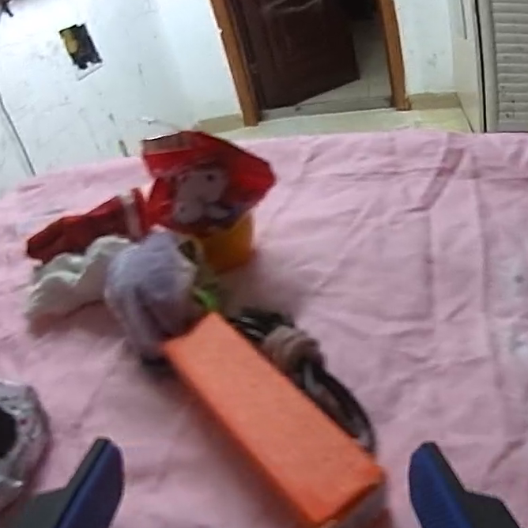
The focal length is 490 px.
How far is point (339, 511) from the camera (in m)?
0.11
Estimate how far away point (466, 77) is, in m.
1.78
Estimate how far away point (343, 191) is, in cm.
26.0
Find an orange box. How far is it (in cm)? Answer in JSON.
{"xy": [273, 435], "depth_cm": 13.1}
